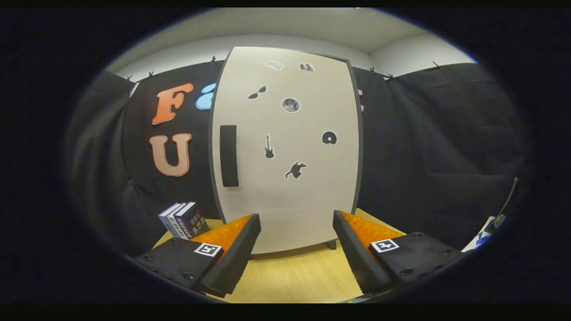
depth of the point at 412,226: 759 millimetres
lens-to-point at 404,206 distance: 852 millimetres
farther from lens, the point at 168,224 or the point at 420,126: the point at 420,126
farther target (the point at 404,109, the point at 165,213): the point at 404,109
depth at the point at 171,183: 762 millimetres
